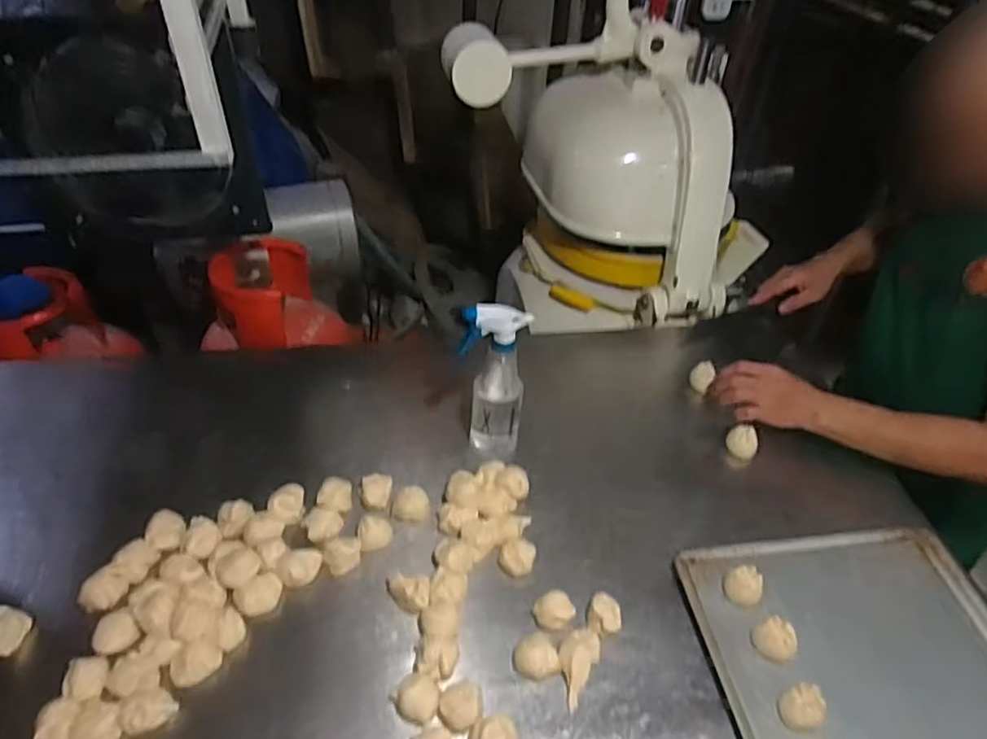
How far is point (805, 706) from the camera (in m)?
0.62
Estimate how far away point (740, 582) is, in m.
0.71
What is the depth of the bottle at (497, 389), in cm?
83.4
